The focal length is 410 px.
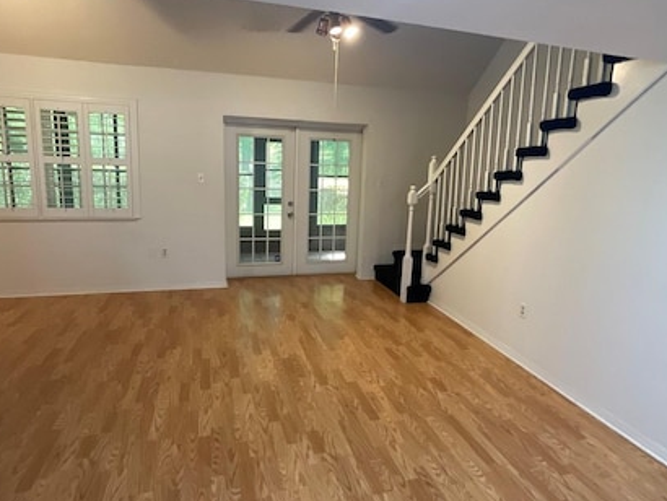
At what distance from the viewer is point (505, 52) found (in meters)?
4.85

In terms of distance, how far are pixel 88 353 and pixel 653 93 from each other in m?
4.14

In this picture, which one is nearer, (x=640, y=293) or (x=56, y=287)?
(x=640, y=293)

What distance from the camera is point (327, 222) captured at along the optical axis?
18.6 ft

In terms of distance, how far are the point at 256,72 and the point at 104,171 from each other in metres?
1.99

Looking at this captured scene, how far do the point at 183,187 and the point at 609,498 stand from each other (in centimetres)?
451

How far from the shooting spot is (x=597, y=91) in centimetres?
252

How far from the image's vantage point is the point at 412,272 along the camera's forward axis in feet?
15.8

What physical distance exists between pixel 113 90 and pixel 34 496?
3.86m

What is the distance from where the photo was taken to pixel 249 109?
476 cm

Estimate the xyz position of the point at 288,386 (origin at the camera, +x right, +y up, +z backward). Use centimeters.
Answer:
(-30, -92, -285)

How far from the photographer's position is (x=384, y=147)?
17.5 feet

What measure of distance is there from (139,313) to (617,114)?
4.25 meters

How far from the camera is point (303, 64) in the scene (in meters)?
4.57

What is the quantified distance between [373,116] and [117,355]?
3.86 meters

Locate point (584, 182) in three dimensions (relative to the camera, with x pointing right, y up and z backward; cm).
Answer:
(167, 45, -269)

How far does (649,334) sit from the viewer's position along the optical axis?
7.60 feet

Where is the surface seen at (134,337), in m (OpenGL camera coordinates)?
(-1.68, -0.72, -3.54)

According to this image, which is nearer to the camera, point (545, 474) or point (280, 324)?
point (545, 474)

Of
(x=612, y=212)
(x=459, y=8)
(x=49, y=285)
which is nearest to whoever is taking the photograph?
(x=459, y=8)

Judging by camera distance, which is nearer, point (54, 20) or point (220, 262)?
point (54, 20)

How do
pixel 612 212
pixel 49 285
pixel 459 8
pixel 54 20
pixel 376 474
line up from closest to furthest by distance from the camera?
pixel 459 8, pixel 376 474, pixel 612 212, pixel 54 20, pixel 49 285

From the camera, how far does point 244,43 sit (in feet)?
13.7
